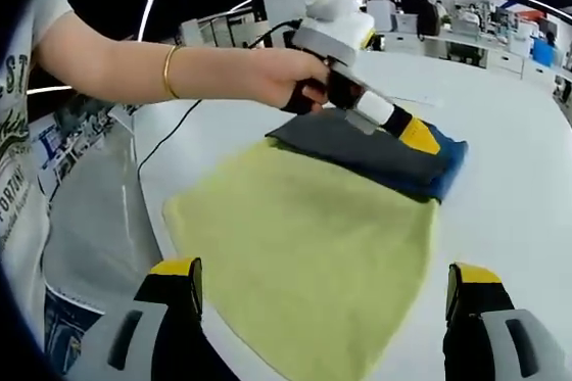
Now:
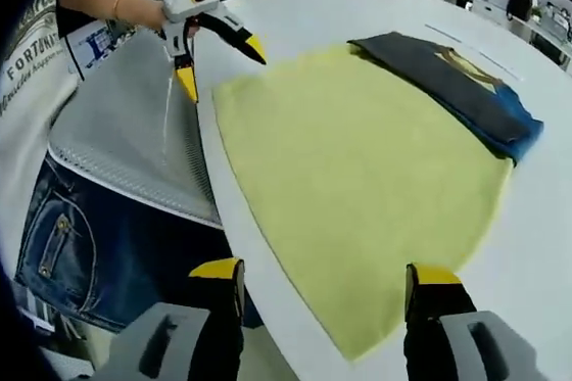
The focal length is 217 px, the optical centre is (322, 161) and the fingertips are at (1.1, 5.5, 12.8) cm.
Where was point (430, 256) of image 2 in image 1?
[377, 312]
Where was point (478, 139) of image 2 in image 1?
[397, 192]
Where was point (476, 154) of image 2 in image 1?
[397, 209]
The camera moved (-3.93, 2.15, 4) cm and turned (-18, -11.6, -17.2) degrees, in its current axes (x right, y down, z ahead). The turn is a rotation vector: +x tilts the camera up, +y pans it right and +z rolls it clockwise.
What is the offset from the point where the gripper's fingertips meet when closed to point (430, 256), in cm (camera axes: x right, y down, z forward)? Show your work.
Match in image 1: (377, 312)
Lens distortion: too large to triangulate
Depth by eye: about 14.2 cm
Right of the camera: about 8.5 cm
Down from the camera: about 7.4 cm
From the fingertips = (right, down, depth) - fingertips = (8.5, 7.4, 14.2) - (1.1, 5.5, 12.8) = (7.4, 1.9, 1.4) cm
Between the fingers? no
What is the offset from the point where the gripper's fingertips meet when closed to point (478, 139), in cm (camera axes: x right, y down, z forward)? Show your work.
Match in image 1: (397, 192)
Lens distortion: too large to triangulate
Depth by eye: about 20.6 cm
Right of the camera: about 18.5 cm
Down from the camera: about -2.7 cm
From the fingertips = (right, down, depth) - fingertips = (18.5, -2.7, 20.6) - (1.1, 5.5, 12.8) = (17.4, -8.2, 7.8) cm
Between the fingers? no
